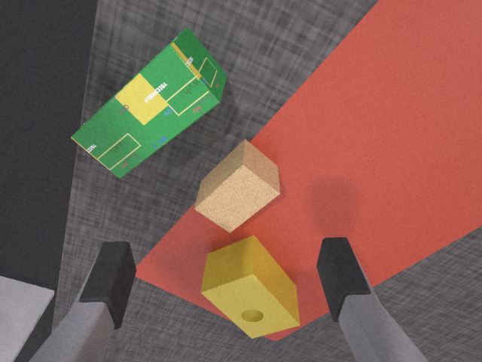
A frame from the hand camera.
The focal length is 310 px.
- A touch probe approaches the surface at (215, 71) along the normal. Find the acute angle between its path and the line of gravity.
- roughly 90 deg
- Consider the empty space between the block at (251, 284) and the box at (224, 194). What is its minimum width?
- roughly 53 mm
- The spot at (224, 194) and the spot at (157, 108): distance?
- roughly 95 mm
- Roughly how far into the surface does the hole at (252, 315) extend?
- roughly 6 mm
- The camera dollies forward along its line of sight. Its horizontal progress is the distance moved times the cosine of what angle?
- roughly 54 deg
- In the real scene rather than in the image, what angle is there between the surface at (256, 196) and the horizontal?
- roughly 0 deg
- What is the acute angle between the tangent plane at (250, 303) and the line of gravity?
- roughly 90 deg
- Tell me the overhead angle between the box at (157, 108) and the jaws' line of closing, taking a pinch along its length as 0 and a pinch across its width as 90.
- roughly 39 deg
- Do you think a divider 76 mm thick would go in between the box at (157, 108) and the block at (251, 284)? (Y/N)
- Y
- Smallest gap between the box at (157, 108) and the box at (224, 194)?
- roughly 55 mm
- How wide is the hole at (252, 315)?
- roughly 26 mm
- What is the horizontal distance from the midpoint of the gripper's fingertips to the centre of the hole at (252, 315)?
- roughly 236 mm
